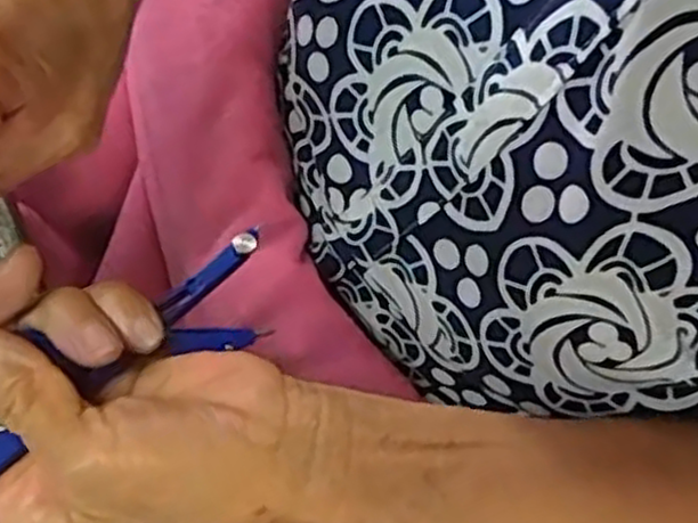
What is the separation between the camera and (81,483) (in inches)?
7.34

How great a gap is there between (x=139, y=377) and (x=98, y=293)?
0.093 ft

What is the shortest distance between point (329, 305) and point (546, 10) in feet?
0.481

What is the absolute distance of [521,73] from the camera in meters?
0.243

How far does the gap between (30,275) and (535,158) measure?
146mm

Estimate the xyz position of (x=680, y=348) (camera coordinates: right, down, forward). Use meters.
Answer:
(0.093, 0.026, 0.253)

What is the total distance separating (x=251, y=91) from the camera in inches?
13.81

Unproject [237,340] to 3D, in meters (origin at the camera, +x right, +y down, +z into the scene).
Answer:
(-0.033, 0.023, 0.238)

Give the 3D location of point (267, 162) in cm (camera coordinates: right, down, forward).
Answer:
(-3.5, -4.1, 34.1)

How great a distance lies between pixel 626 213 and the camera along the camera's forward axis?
23.8 centimetres

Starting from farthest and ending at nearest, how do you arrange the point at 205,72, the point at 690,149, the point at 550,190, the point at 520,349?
the point at 205,72, the point at 520,349, the point at 550,190, the point at 690,149

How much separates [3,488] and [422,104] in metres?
0.177

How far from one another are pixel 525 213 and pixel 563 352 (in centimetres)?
4.9

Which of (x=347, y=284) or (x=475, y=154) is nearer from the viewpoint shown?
(x=475, y=154)

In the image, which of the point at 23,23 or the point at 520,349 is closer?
the point at 23,23

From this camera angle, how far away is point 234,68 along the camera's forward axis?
0.350 metres

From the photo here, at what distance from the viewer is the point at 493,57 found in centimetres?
25.1

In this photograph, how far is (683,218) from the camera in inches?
9.12

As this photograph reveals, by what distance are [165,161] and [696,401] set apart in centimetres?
21.6

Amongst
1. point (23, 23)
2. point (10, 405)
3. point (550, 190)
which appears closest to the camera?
point (23, 23)

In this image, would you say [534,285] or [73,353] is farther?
[534,285]

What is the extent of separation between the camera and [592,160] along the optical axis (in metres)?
0.231

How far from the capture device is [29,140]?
19.8 centimetres
